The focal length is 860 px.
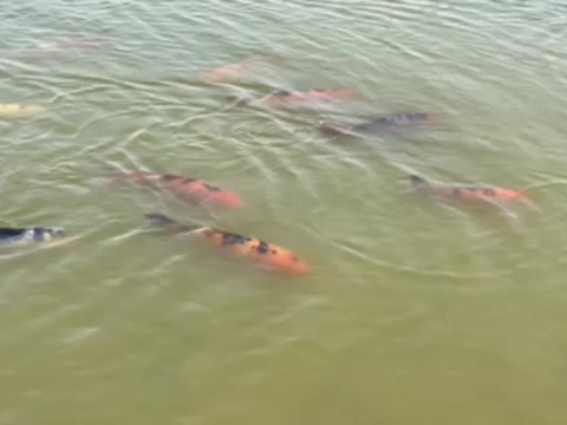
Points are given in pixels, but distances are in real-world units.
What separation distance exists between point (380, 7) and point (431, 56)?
285 centimetres

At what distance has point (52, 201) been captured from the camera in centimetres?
1096

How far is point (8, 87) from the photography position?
14.1 metres

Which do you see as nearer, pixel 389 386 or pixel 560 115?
pixel 389 386

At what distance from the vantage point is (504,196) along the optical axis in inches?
449

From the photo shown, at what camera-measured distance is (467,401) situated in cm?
807

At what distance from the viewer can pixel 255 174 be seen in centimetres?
1193

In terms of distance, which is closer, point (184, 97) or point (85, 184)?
point (85, 184)

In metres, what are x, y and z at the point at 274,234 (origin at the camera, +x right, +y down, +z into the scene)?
(-0.11, 0.27, 10.61)

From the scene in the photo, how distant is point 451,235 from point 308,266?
198cm

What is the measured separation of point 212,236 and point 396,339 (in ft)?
8.51

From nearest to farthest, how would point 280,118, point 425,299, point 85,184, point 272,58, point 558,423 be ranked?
point 558,423 < point 425,299 < point 85,184 < point 280,118 < point 272,58

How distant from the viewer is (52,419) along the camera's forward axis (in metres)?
7.67

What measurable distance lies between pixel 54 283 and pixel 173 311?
4.55 ft

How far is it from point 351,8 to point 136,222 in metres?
9.66

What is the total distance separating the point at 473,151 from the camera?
12871 mm

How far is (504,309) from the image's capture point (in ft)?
30.9

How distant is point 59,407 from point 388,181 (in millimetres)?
5804

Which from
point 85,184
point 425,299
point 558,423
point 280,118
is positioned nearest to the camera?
point 558,423

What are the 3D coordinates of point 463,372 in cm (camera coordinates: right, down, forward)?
(179, 159, 847)

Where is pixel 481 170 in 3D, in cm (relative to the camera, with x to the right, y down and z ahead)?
(286, -61, 1232)

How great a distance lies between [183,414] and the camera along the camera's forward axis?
7779mm
